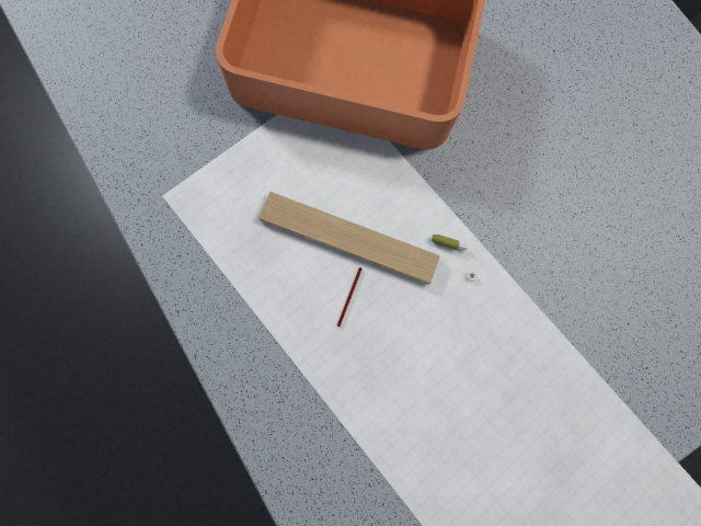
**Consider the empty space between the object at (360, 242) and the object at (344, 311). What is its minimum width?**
0.4 in

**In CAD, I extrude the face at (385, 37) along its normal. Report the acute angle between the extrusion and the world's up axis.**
0°

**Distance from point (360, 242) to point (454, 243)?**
4.1 in

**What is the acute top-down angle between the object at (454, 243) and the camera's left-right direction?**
17°

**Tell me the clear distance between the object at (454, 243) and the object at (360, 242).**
0.5 in

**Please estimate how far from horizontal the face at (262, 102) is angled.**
90°

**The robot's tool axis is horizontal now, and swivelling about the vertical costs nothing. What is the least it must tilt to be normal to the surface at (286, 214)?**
90°

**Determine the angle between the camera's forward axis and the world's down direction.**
13°

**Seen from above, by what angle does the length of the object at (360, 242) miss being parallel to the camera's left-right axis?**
21°

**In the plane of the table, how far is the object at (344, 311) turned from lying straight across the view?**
69°

